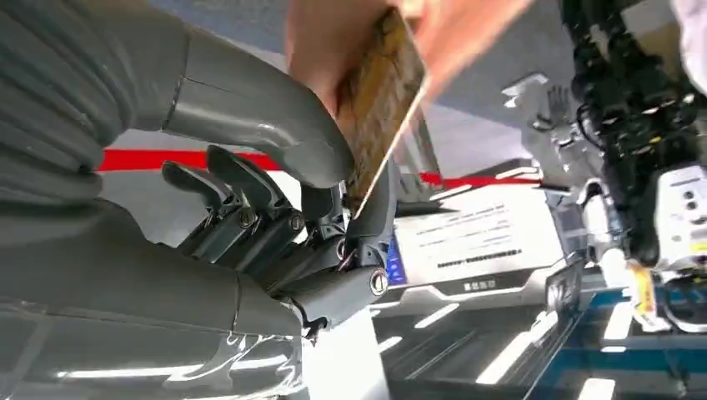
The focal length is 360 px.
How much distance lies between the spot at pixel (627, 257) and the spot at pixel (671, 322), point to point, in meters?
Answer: 0.301m
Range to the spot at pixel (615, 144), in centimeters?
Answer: 152.0cm
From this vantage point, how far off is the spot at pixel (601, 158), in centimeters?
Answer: 158.1cm
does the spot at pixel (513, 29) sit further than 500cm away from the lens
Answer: No
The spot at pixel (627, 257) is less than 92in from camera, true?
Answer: Yes
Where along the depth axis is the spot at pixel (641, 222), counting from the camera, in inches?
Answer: 57.8in
